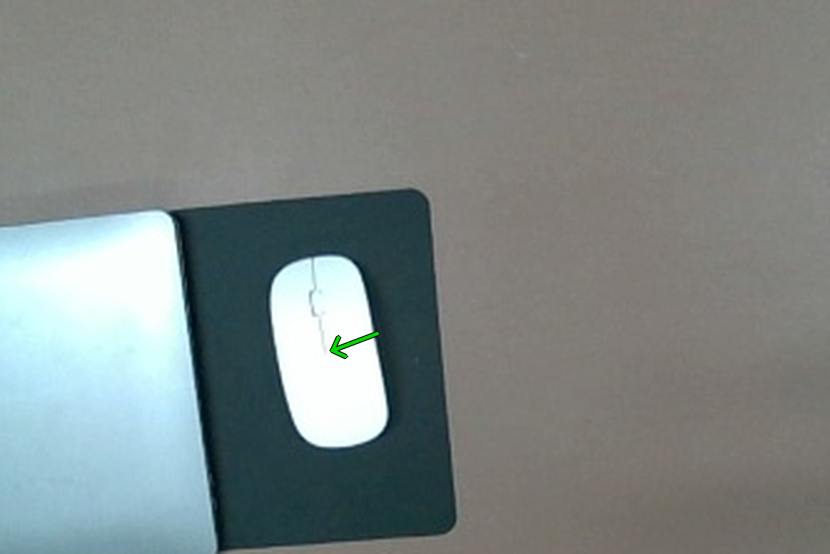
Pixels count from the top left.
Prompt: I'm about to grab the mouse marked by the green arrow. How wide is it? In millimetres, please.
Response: Around 59 mm.

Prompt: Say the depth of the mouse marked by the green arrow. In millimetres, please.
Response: Around 567 mm.

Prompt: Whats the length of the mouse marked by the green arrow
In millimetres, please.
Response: Around 113 mm.

